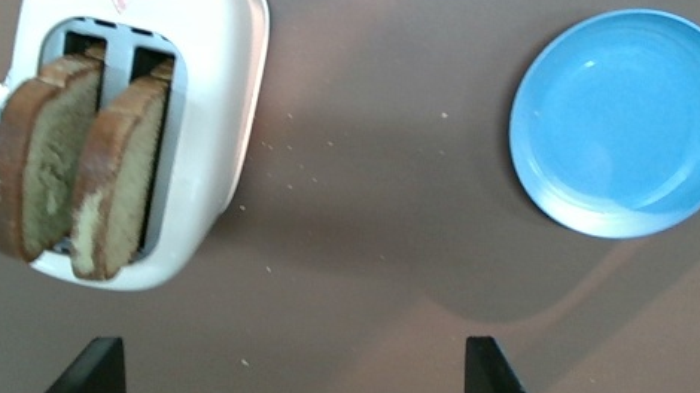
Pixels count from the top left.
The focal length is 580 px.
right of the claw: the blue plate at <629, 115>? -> yes
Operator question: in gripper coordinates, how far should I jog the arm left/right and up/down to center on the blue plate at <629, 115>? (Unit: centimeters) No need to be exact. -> It's 27 centimeters to the right and 4 centimeters up in the gripper's frame.
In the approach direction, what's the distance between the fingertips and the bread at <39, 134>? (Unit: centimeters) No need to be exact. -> Around 13 centimeters forward.
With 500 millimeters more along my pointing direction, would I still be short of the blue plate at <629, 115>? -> no
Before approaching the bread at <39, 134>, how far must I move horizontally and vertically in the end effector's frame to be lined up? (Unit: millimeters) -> In the gripper's frame, pointing the fingers straight at the bread at <39, 134> calls for a shift of 138 millimeters to the left and 49 millimeters up.
